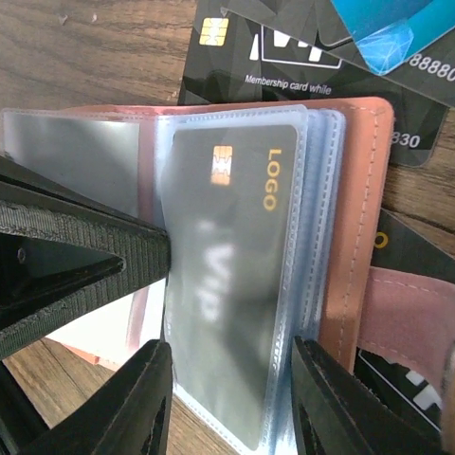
If the blue card at (390, 30) were exchanged with the black VIP card at (240, 61), would the blue card at (390, 30) have to travel rightward in the camera's view? no
A pointer held at the blue card at (390, 30) should indicate the black VIP card at (240, 61). Which way in the image does it aim horizontally, right or left? left
